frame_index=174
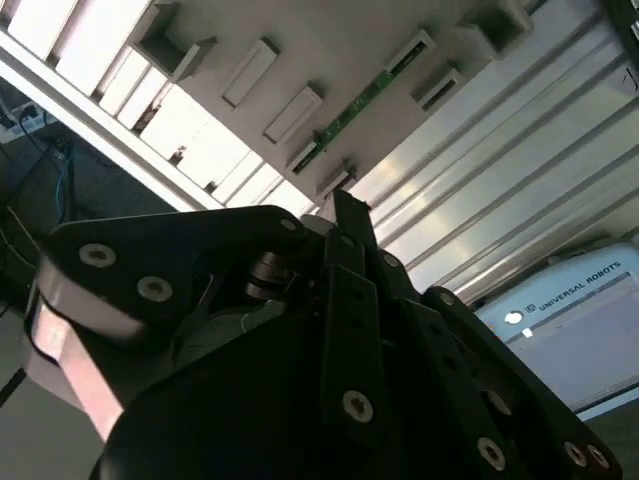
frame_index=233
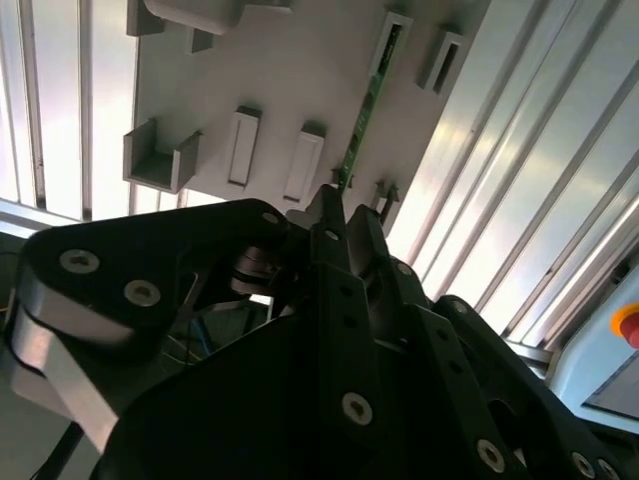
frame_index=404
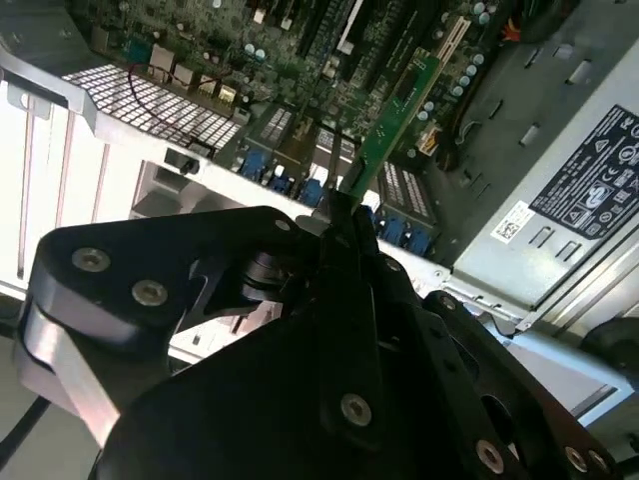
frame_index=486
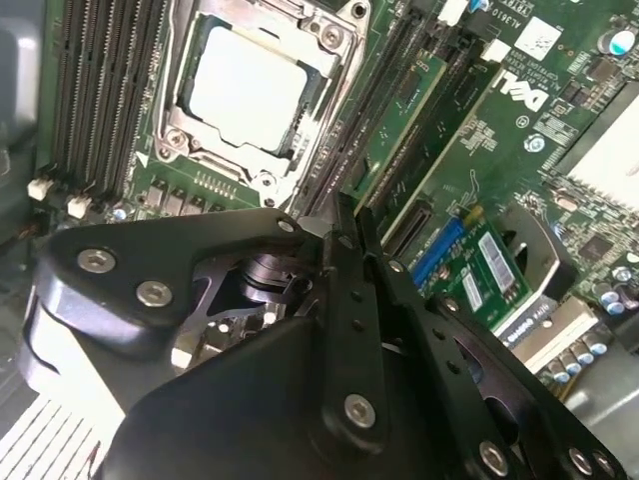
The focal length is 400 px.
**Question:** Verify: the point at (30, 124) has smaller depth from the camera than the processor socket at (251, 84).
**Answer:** No

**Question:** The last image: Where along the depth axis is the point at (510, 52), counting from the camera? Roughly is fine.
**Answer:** ~15 centimeters

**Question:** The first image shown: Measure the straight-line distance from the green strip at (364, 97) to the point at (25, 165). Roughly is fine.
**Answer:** ~131 centimeters

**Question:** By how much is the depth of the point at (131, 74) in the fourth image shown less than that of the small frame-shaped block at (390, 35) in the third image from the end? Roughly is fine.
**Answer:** 6 centimeters

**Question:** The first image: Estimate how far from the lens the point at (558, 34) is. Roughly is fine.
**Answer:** ~29 centimeters

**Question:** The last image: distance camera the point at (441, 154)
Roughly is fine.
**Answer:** ~15 centimeters

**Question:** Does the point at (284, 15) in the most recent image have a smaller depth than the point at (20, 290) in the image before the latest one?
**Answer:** Yes

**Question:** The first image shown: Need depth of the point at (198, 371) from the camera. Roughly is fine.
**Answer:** ~7 centimeters

